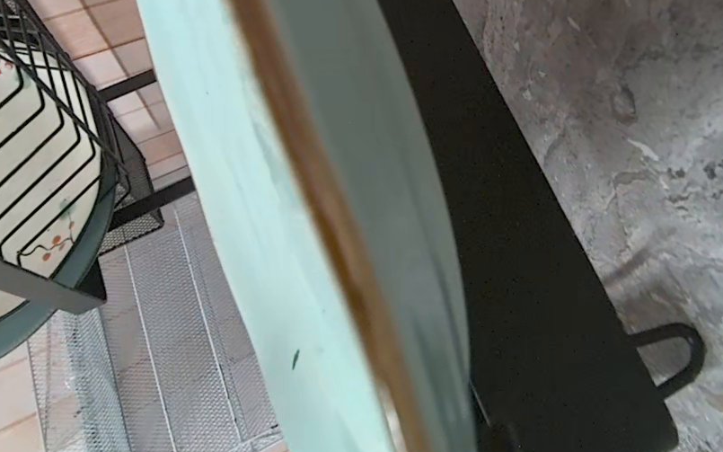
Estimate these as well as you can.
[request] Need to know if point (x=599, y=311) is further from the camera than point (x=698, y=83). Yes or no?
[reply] yes
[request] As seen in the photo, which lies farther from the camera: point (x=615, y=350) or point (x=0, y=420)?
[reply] point (x=0, y=420)
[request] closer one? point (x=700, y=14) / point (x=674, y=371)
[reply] point (x=700, y=14)
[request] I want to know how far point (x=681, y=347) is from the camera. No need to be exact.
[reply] 0.19 m
